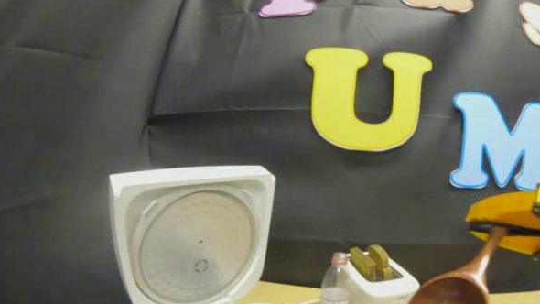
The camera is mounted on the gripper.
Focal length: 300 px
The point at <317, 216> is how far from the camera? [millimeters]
813 mm
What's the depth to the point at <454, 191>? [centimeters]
70.0 cm
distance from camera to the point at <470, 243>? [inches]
26.7 in
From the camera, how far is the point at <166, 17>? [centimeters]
89.4 cm
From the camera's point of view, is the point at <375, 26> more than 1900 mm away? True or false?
False
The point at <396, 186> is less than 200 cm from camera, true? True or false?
True
